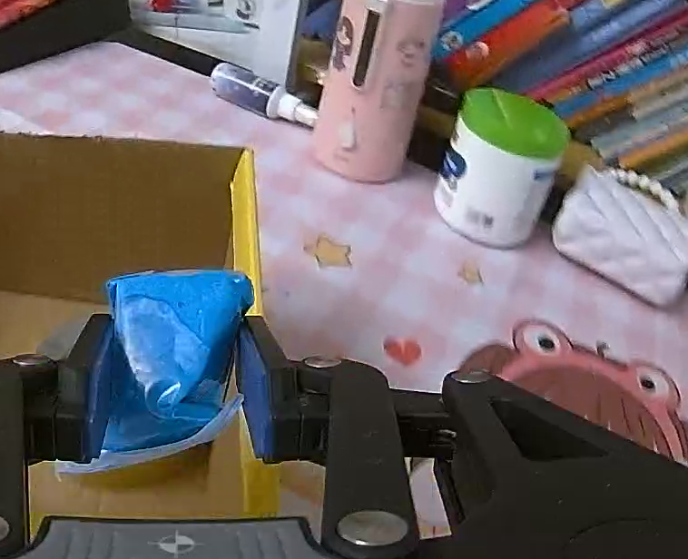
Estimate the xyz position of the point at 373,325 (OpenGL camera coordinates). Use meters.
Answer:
(0.019, -0.029, -0.436)

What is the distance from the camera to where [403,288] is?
47.2 centimetres

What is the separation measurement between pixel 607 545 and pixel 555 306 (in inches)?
18.03

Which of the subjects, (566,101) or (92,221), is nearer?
(92,221)

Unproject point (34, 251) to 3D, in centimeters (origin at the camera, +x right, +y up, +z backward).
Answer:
(-17.0, 1.3, -34.7)

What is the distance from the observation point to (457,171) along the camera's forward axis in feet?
1.712

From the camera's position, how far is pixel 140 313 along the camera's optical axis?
13.3 cm

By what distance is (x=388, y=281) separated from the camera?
474 millimetres

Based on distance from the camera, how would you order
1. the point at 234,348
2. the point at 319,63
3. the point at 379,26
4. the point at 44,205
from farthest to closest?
the point at 319,63 → the point at 379,26 → the point at 44,205 → the point at 234,348

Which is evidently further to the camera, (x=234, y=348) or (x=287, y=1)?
(x=287, y=1)

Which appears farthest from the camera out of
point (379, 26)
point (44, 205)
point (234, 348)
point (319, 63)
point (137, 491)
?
point (319, 63)

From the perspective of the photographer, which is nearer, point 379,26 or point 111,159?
point 111,159

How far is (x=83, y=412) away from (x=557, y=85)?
0.615 m

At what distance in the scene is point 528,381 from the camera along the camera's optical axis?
0.429 metres

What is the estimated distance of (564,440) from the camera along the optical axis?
0.275 feet

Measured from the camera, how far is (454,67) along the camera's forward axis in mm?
645

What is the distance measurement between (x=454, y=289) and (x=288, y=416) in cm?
39.4

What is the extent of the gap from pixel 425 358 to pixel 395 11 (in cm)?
25.3

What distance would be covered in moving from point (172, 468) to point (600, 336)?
32.5 cm

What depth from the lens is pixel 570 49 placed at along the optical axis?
598 mm

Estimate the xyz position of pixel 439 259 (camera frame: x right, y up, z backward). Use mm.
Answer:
(72, 13, -509)

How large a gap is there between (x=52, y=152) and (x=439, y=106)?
41.1 cm

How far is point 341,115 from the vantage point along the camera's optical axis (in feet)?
1.777
